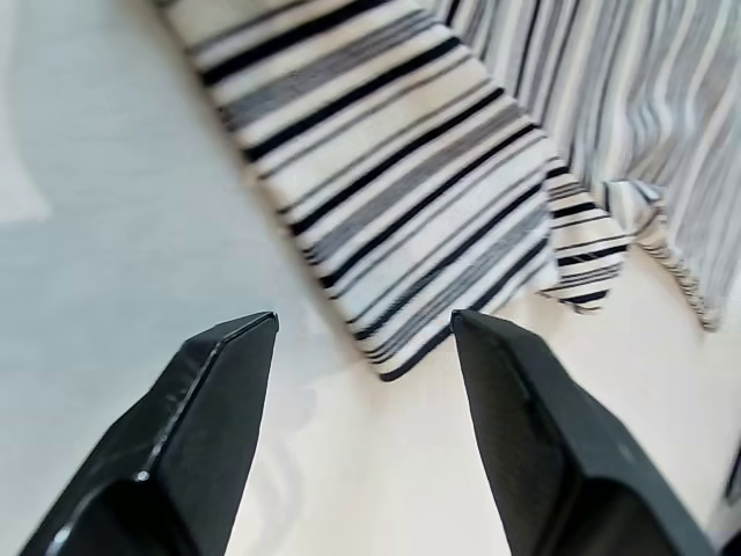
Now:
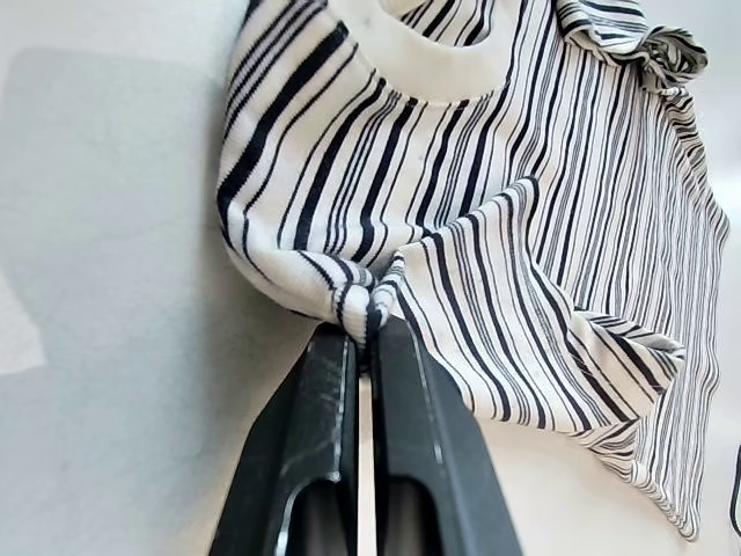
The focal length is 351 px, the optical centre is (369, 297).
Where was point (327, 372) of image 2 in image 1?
on the gripper
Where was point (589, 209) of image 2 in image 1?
out of view
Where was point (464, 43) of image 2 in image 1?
out of view
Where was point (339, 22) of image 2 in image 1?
out of view
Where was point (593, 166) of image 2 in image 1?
out of view
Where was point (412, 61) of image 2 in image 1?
out of view
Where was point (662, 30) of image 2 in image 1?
out of view
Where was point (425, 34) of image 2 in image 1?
out of view
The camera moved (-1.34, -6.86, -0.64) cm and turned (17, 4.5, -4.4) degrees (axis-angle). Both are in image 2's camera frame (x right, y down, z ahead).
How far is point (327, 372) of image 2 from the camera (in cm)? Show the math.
Match in image 1: it moves with the camera, so can't triangulate
Depth ≈ 6.8 cm
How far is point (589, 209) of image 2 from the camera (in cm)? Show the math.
Match in image 1: out of view, so can't triangulate
Depth ≈ 19.8 cm
